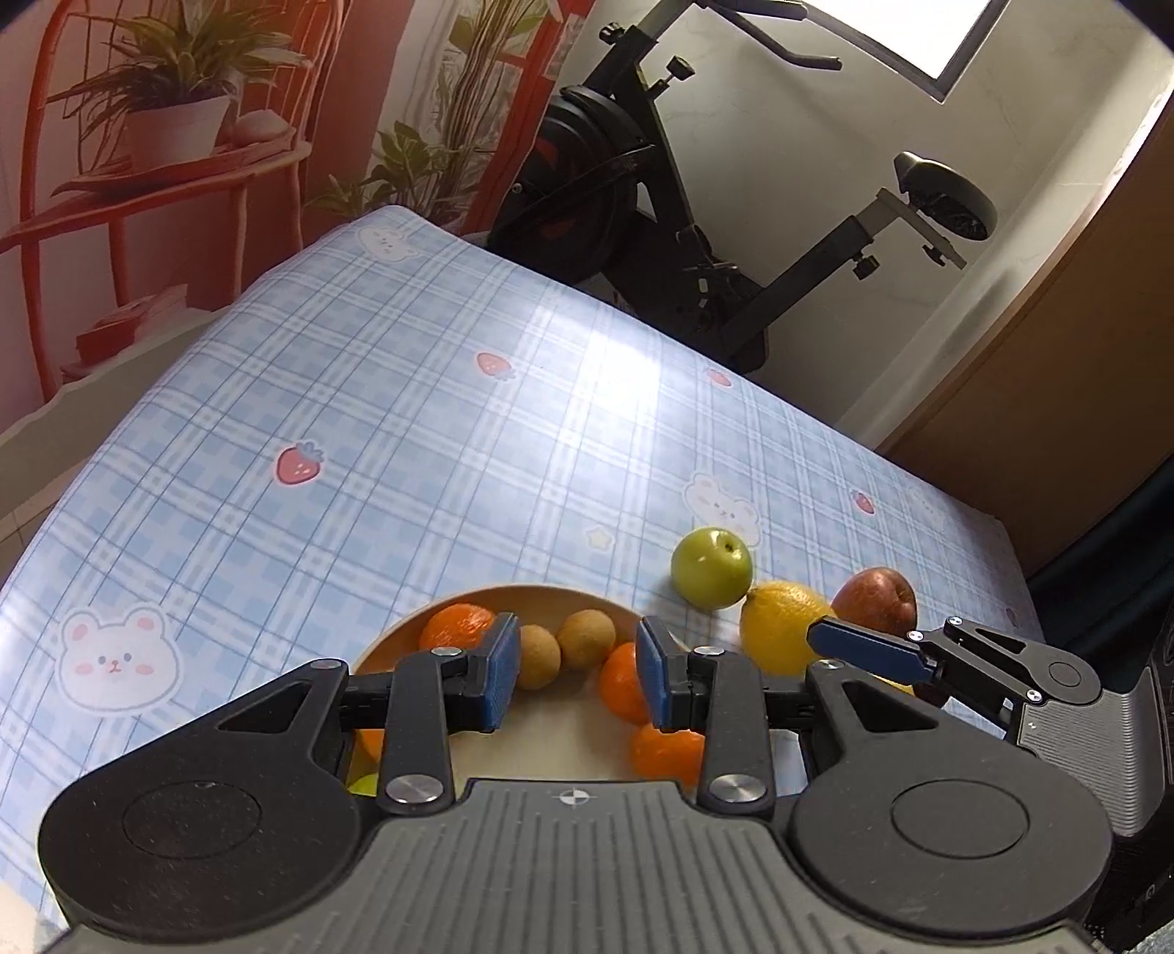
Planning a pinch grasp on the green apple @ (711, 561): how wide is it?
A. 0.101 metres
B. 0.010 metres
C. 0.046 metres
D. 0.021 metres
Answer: C.
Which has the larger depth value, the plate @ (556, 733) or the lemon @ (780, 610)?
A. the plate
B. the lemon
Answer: B.
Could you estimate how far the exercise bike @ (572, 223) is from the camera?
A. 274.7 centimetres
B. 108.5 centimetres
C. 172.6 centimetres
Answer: B.
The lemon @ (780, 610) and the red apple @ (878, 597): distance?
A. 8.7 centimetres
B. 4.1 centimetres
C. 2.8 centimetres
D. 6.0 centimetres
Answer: A.
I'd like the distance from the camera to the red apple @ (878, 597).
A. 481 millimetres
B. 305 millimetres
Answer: B.
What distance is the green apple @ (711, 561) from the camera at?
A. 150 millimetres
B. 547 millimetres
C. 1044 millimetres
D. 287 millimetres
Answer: D.
